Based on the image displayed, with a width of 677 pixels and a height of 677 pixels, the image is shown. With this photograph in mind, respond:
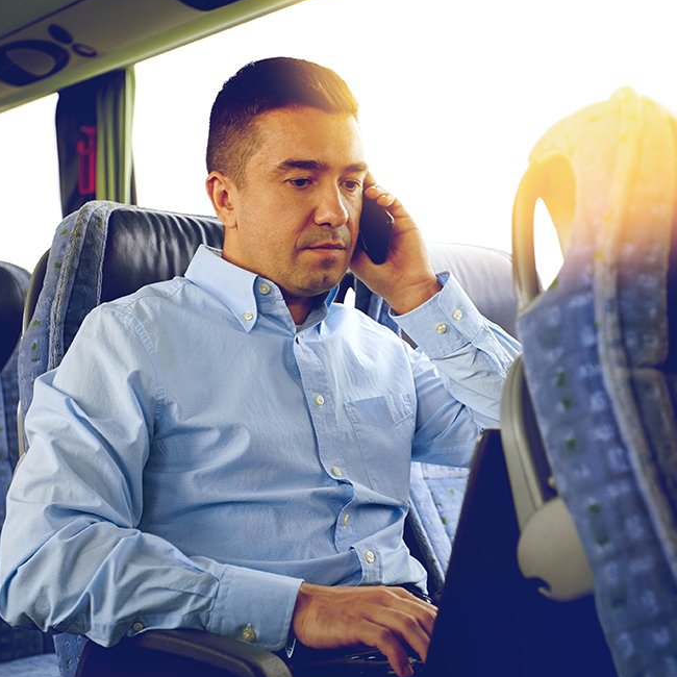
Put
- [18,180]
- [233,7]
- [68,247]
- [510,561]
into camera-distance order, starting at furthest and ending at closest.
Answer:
[18,180] > [233,7] > [68,247] > [510,561]

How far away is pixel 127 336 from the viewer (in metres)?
1.04

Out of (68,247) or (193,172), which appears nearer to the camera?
(68,247)

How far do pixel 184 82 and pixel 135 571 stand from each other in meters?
2.21

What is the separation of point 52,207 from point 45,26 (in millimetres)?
728

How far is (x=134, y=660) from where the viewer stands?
0.84m

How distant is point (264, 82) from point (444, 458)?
0.68m

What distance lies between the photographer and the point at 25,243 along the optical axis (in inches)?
129

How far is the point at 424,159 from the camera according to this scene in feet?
6.23

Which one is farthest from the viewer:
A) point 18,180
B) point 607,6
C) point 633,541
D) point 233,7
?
point 18,180

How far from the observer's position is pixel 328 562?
1068mm

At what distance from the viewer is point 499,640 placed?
0.49m

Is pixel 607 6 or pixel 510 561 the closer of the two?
pixel 510 561

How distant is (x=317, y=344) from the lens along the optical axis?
1.23 meters

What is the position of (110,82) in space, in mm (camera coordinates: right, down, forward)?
(-883, -992, 3040)

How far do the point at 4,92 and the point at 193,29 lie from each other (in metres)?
1.22

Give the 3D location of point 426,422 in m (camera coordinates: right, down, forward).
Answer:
(0.15, 0.14, 1.33)

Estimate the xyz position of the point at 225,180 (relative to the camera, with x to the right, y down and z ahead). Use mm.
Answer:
(-180, -252, 1247)

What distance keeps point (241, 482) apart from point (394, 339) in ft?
1.52

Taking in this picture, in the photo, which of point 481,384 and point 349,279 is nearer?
point 481,384

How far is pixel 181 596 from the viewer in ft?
2.83

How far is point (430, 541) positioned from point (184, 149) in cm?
176

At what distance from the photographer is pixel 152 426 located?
1023 mm
